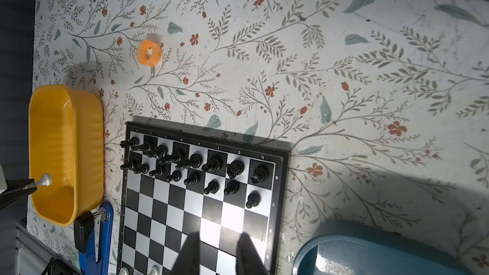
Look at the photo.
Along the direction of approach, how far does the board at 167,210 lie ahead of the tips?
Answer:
Approximately 19.0 cm
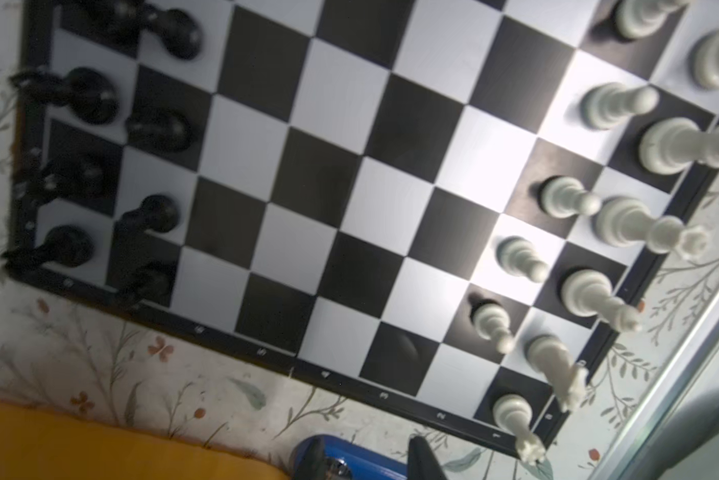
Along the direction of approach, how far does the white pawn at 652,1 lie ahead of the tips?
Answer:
Approximately 8.0 cm
